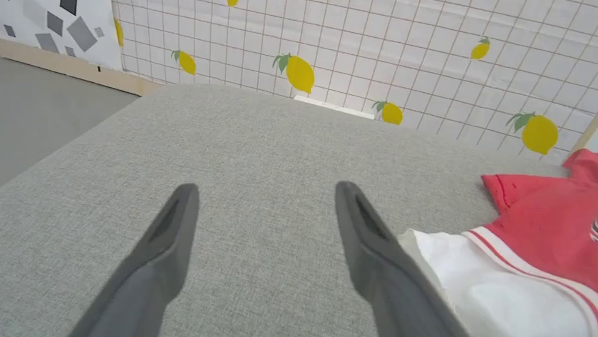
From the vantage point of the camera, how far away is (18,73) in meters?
1.106

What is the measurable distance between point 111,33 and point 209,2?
35.1cm

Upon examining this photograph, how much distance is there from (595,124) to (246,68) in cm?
83.2

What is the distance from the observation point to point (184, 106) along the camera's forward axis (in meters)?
0.387

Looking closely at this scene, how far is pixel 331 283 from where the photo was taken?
21.6 centimetres

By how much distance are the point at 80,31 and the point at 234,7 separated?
0.532m

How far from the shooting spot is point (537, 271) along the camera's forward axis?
218 millimetres

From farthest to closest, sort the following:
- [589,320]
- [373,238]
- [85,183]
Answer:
1. [85,183]
2. [589,320]
3. [373,238]

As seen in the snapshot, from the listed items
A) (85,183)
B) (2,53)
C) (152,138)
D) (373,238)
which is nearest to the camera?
(373,238)

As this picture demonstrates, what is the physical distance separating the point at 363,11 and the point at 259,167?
64.8 centimetres

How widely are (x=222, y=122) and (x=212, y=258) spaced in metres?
0.182

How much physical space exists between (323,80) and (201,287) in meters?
0.791

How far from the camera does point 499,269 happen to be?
214 mm

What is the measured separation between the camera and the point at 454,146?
408 mm

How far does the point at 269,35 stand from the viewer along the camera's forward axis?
885 millimetres

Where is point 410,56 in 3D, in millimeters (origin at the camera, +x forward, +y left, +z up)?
(845, -257, 262)

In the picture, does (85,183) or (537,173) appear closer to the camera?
(85,183)

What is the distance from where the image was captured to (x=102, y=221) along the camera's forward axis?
229 millimetres

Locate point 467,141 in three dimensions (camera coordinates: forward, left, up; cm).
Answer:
(91.9, -41.8, 6.9)

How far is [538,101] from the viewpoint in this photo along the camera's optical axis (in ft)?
2.755

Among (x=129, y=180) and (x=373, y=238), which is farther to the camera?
(x=129, y=180)

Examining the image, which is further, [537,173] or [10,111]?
[10,111]

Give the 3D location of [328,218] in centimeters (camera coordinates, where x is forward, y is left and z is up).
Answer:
(26.1, -2.2, -3.7)
